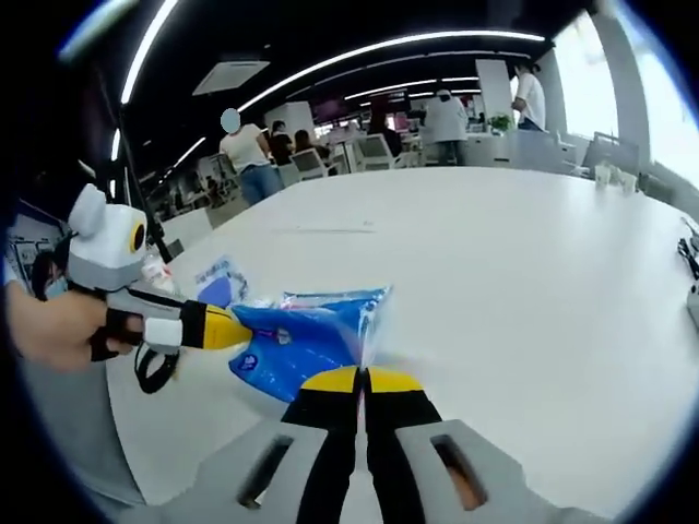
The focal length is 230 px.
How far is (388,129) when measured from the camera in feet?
7.85

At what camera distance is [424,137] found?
2273 mm

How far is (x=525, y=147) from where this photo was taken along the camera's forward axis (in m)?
1.18

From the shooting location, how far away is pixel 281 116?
15.403ft

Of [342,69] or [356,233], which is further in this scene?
[342,69]

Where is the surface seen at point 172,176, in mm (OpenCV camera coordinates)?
(-4408, -2107, 3758)

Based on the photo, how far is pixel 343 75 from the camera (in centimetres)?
416.3

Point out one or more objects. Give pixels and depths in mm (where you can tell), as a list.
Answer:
- black cable [153, 366]
- package [300, 336]: 160 mm
- wipes pack [218, 289]: 360 mm

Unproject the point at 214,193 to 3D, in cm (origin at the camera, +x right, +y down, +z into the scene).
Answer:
(-358.7, -178.6, 468.4)

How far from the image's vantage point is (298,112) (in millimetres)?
4815

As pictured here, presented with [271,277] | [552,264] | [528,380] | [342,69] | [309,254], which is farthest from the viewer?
[342,69]

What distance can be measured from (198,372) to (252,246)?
1.189 ft

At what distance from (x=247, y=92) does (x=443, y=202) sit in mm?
5262

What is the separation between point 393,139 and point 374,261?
2.62 m

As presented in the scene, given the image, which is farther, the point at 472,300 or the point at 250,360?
the point at 472,300

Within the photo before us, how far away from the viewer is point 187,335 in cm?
13.0

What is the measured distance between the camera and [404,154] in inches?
102.87

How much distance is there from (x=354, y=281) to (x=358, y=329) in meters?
0.18
